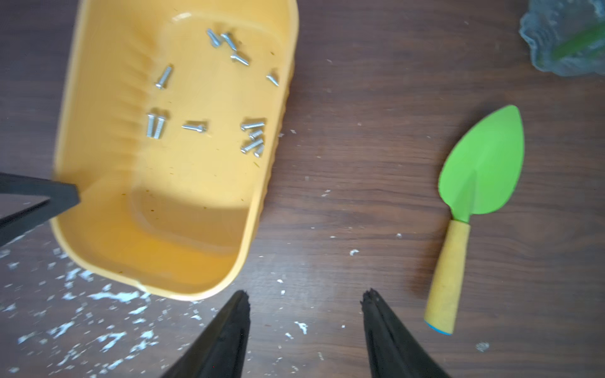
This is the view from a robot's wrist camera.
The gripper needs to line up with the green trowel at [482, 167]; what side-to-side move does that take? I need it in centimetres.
right: 18.5

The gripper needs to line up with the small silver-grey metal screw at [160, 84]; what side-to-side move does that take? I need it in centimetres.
left: 15.4

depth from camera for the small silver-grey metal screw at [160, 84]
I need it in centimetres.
22.8

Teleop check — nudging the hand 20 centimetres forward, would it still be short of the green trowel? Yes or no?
No.

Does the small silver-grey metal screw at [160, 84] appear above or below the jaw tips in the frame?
Above.

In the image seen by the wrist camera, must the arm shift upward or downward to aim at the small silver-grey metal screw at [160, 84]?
up

